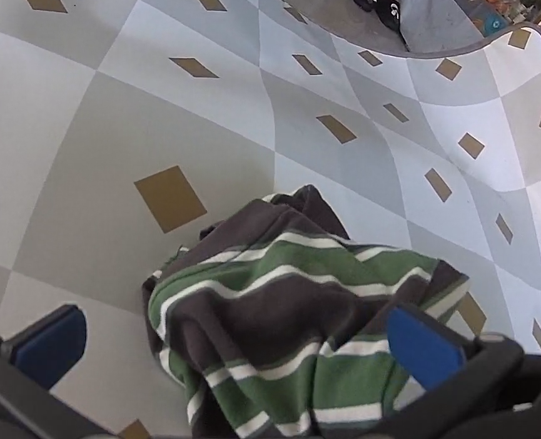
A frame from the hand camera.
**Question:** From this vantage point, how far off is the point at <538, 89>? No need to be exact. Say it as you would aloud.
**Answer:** twenty-eight inches

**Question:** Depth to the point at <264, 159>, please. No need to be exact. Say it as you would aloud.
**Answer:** sixteen inches

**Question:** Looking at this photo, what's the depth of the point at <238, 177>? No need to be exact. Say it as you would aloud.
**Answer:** fifteen inches

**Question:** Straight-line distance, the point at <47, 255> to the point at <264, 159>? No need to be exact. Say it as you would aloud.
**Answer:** eight inches

